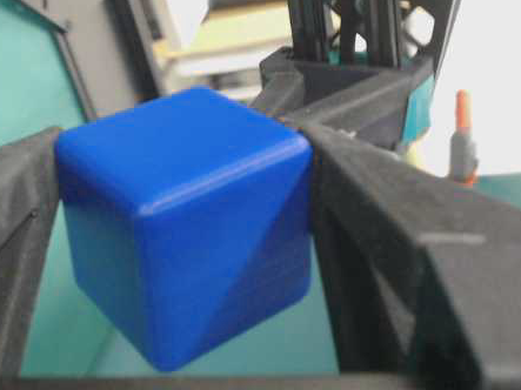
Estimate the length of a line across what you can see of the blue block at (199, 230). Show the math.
Real size ≈ 5.3 cm
Edge pixels: (154, 102), (236, 334)
Size in the image = √((236 - 154)² + (334 - 102)²) = 246 px
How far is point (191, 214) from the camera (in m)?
0.138
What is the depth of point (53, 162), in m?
0.152
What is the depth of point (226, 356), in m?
0.642
